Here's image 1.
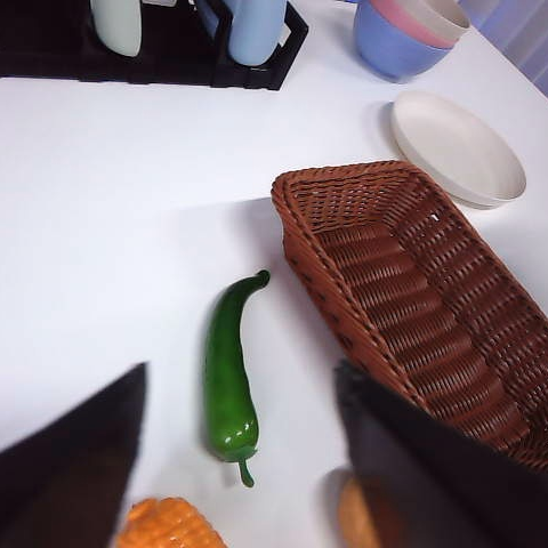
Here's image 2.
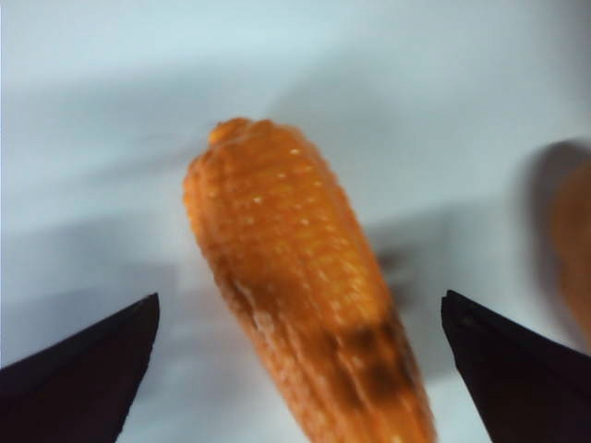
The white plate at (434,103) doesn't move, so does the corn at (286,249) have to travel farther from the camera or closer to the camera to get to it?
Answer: farther
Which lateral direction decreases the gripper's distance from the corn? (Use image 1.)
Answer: left
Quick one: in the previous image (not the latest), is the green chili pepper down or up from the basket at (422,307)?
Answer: down
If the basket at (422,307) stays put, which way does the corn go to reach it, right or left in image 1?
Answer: right
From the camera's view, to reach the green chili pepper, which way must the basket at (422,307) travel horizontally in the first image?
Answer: left
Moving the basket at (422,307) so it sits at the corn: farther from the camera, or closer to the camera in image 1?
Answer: closer
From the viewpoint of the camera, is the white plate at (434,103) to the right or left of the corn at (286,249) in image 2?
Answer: right
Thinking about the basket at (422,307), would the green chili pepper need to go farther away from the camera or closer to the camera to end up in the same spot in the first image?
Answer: farther
